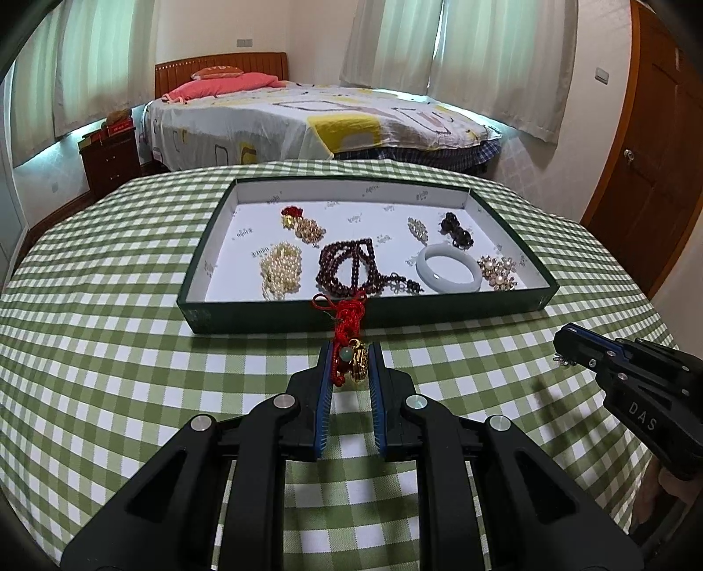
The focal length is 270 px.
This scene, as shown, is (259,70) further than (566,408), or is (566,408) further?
(259,70)

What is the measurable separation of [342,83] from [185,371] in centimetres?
240.2

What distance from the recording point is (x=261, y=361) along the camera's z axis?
171 mm

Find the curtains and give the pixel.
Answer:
(396,48)

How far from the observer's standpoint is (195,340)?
0.572 ft

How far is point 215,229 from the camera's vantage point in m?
0.236

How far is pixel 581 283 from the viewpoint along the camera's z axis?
0.947ft

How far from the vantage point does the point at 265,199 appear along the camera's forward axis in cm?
32.4

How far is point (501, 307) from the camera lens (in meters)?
0.214

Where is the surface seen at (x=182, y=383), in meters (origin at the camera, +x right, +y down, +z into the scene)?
(-0.114, 0.067, 0.148)

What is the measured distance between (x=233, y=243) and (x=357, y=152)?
0.454 m

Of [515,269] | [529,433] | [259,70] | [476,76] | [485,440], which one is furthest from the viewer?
[259,70]

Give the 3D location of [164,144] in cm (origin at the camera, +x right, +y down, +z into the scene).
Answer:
(-107.5, -79.6, 112.5)

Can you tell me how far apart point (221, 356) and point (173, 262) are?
0.428 feet

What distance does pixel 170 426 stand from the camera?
0.124 m

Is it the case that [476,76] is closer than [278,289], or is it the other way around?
[278,289]

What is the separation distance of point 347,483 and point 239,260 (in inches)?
8.16

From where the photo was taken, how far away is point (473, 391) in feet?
0.554
